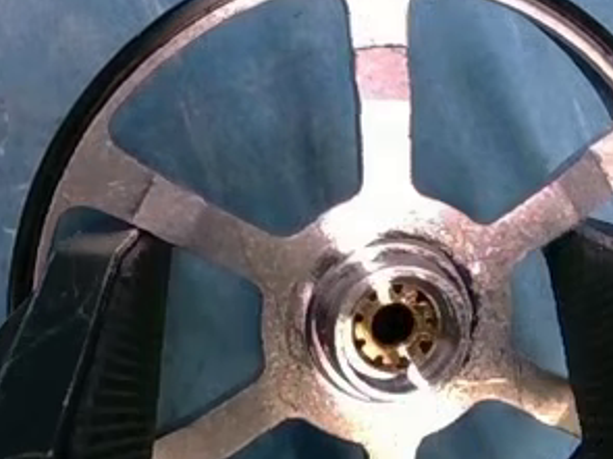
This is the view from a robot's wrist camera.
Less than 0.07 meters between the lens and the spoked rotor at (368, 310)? no
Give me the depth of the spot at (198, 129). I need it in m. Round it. 0.11 meters
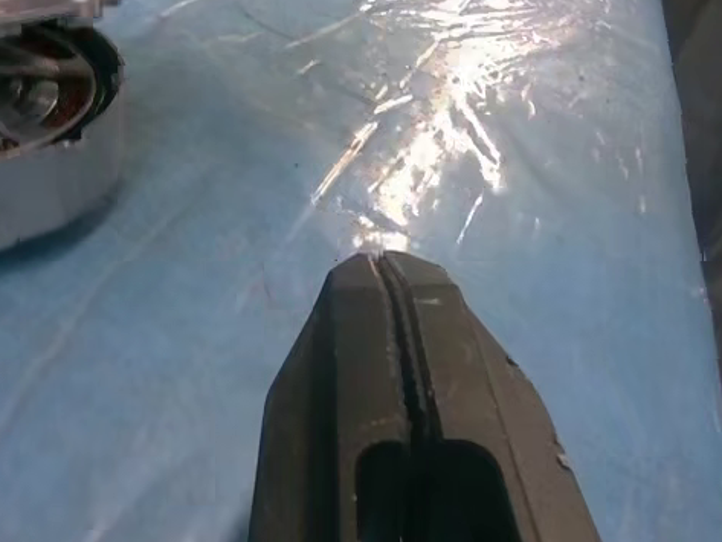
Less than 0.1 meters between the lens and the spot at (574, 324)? no
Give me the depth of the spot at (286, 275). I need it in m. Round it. 0.16 meters
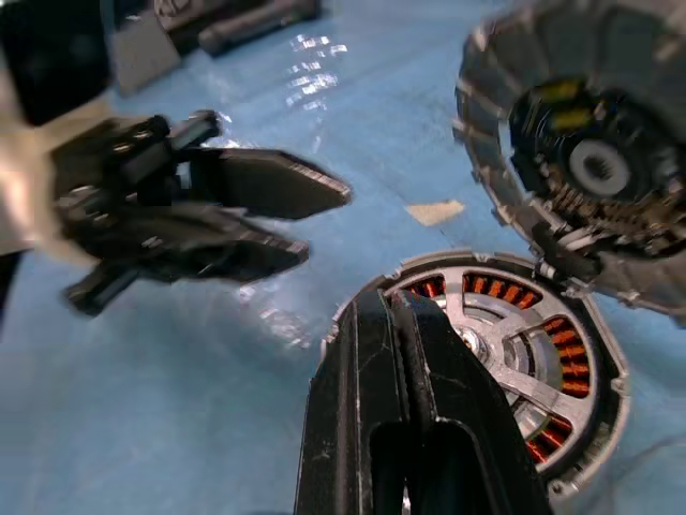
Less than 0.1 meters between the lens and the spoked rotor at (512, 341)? no
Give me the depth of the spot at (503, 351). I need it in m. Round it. 0.13 meters
